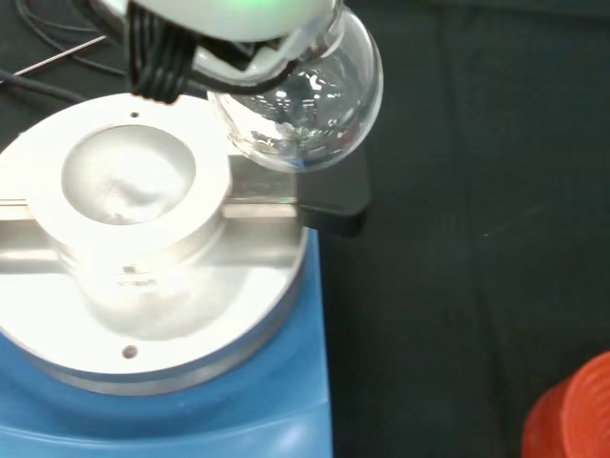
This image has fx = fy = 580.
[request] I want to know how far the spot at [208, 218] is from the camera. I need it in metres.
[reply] 0.224
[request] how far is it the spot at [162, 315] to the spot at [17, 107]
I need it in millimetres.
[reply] 236
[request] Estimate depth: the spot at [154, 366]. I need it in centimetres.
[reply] 21.7
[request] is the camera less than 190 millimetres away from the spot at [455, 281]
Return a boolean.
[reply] False
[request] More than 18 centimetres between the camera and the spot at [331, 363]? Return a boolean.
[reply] True
